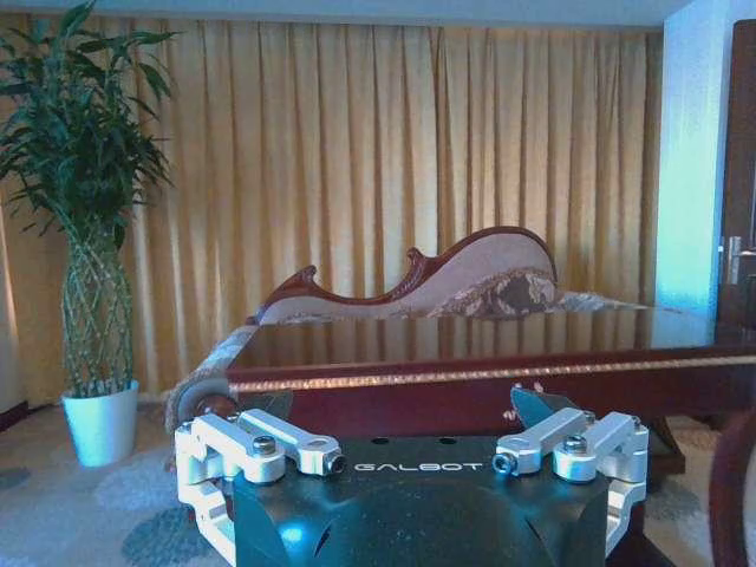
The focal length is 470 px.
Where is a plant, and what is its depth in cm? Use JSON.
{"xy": [79, 154], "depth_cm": 203.3}
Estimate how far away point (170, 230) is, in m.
2.87
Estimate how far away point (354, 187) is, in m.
2.97
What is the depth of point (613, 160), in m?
3.18
